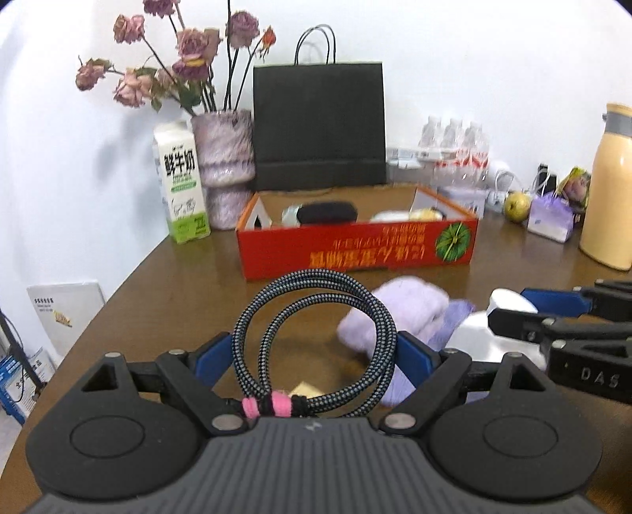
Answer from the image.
Prompt: Guess how far the table at column 166, row 300 is from the lens. Tell me briefly.
Response: 34.5 centimeters.

Prompt: I want to know how far the point at column 341, row 103 is from the camera. Tell me briefly.
Response: Looks like 49.9 centimeters.

Prompt: Camera-to-point at column 100, row 168 range? Tell me briefly.
Response: About 59.9 centimeters.

Prompt: Tell me how far it is between the table at column 166, row 300 and the point at column 517, row 239. Tell me briefly.
Response: 60.9 centimeters

Prompt: Of the point at column 412, row 440 and the point at column 529, row 240, which sits deeper in the scene? Tell me briefly.
Response: Probably the point at column 529, row 240.

Prompt: What's the distance to the point at column 299, row 316 from the camera position? Answer in a sentence.
Response: I'd say 30.7 centimeters.

Prompt: The point at column 459, row 269 is how far from the camera? Tell me briefly.
Response: Close to 38.1 centimeters.

